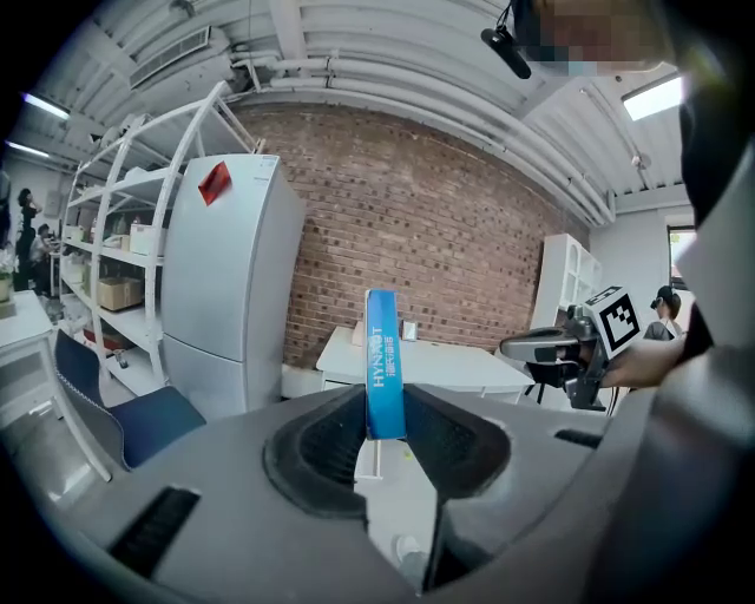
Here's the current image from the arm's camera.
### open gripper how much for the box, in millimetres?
23mm

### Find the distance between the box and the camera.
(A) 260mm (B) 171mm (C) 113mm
(C)

